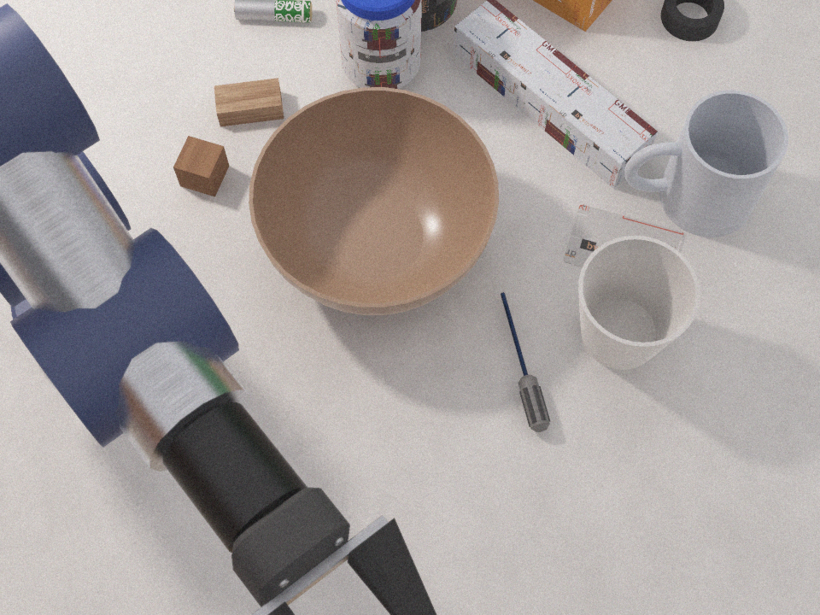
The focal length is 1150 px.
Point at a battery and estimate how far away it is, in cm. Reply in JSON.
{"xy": [273, 10], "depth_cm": 98.5}
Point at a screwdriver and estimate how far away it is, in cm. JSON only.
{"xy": [529, 385], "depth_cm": 85.3}
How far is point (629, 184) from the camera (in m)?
0.901
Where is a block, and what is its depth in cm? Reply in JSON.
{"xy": [248, 102], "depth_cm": 94.4}
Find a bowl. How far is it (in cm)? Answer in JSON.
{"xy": [373, 200], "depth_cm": 92.7}
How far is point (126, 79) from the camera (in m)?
0.977
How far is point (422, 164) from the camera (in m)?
0.919
